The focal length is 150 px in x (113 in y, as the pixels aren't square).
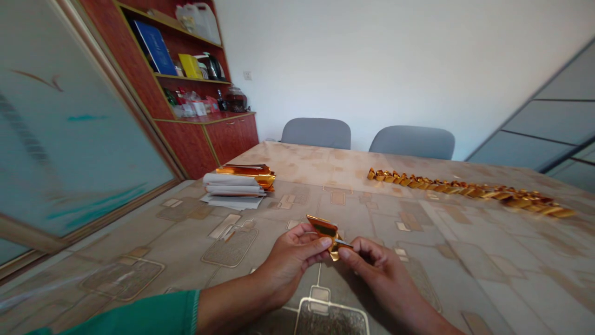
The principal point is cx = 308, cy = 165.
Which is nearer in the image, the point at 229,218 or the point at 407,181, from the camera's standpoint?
the point at 229,218

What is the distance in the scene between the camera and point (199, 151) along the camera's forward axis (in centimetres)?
120.4

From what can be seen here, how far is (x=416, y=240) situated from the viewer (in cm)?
30.0

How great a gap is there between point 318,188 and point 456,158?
6.052 ft

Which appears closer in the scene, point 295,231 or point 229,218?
point 295,231

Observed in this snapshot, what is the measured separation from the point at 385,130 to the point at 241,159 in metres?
0.729

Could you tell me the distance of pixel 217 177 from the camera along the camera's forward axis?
1.190 feet

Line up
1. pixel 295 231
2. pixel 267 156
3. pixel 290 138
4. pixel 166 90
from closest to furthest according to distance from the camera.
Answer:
pixel 295 231, pixel 267 156, pixel 290 138, pixel 166 90

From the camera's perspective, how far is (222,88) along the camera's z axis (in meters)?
1.559

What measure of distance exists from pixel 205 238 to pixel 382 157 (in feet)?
2.390

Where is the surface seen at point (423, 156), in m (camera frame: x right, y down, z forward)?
(0.590, -0.062, 0.753)

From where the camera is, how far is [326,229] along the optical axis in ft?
0.767

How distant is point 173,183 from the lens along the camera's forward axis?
4.636 ft

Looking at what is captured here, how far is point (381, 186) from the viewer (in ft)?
1.566

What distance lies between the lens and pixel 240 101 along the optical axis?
1.541 metres

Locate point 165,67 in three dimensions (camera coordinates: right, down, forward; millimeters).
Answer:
(-962, -877, 981)

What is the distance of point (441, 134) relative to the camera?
2.464ft

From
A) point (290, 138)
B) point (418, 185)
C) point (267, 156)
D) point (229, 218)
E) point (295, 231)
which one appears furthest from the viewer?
point (290, 138)

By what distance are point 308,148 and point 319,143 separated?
15.4cm

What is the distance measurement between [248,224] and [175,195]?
249 mm

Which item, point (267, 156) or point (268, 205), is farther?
point (267, 156)

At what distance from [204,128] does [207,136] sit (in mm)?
73

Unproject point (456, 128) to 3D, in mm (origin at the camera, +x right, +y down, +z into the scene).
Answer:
(1423, -479, 1411)
